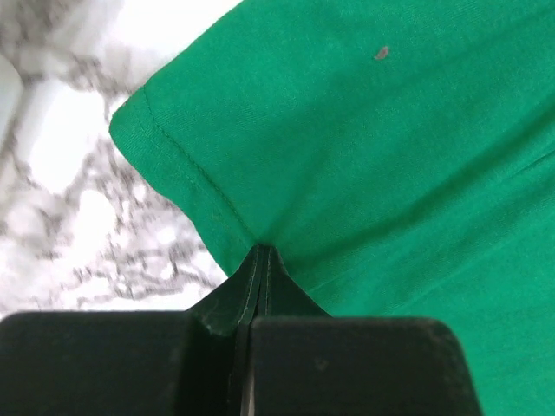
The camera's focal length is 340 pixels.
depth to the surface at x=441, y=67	0.11 m
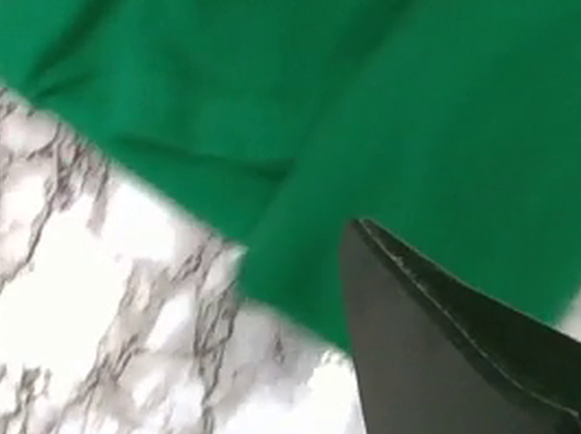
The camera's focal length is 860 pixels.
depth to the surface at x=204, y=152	0.25 m
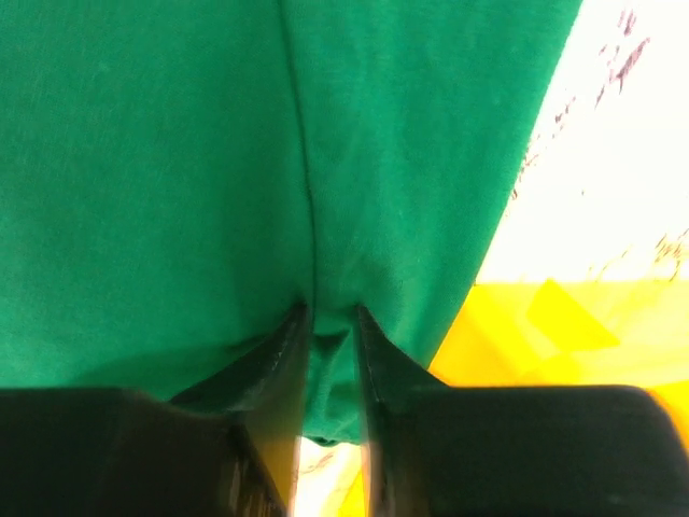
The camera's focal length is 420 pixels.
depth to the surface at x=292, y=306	0.14 m
